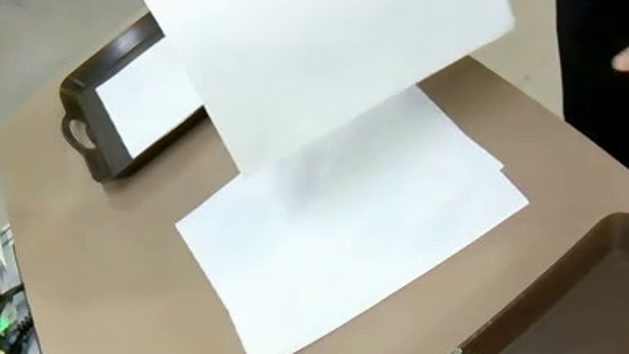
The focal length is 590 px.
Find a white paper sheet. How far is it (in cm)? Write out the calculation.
Pixel: (302, 243)
Endpoints: (218, 293), (473, 142)
Apparent size = sqrt((473 - 218)**2 + (293 - 142)**2) = 296 px
Physical size ~ 30.0 cm
Depth = focal length * physical size / apparent size = 590 * 30.0 / 296 = 59.8 cm
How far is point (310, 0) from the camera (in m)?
0.448
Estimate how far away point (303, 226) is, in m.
0.598
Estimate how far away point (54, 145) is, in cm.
87.0
